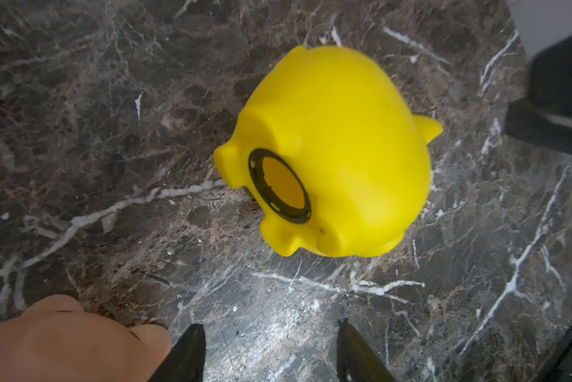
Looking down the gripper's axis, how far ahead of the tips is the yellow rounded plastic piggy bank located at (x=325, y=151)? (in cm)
3.7 cm
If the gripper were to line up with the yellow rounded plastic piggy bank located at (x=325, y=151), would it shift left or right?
Right
